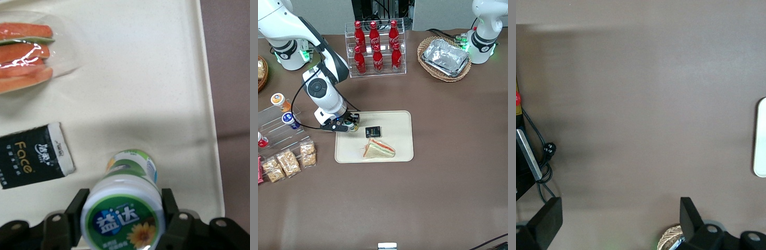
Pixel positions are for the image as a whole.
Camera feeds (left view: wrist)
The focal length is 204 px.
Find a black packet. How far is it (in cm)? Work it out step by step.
Position in the image: (29, 154)
Endpoints: (23, 131), (36, 182)
Apparent size = √((36 - 23)² + (182 - 131)²) = 53 px
True size ≈ 5.2 cm
Depth = focal length · true size / apparent size = 204 · 5.2 / 53 = 20.0 cm
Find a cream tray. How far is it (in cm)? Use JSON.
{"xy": [142, 95], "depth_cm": 19.8}
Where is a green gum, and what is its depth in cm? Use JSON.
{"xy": [122, 216], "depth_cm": 12.6}
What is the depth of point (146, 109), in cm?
20.0
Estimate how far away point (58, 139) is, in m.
0.201
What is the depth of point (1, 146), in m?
0.195
